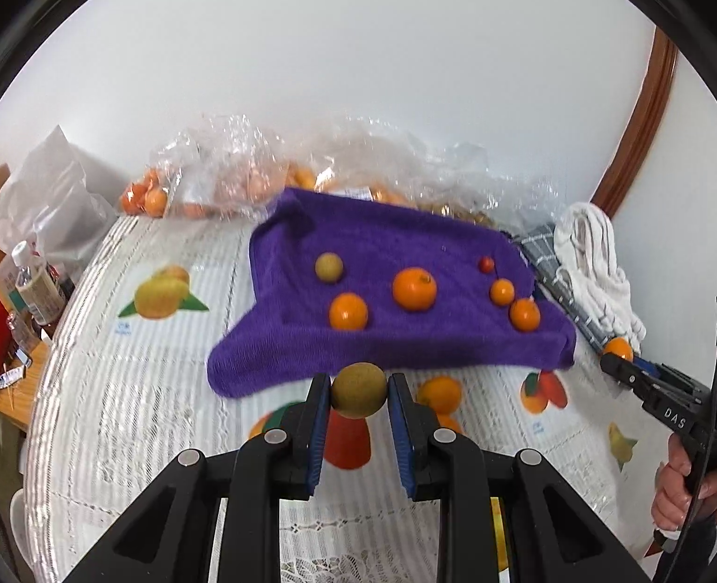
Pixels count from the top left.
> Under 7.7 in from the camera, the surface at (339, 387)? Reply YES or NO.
YES
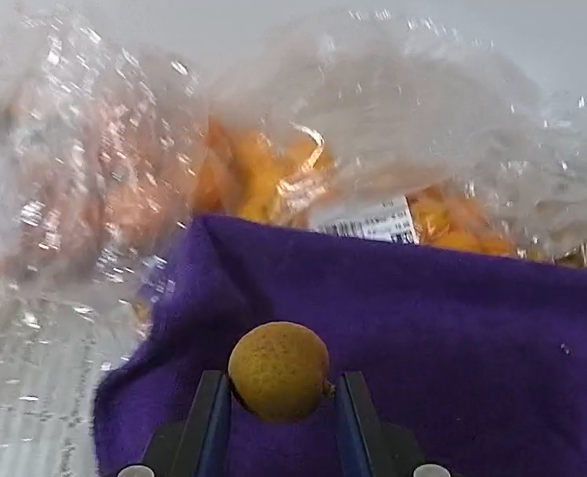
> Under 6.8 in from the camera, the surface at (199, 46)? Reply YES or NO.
NO
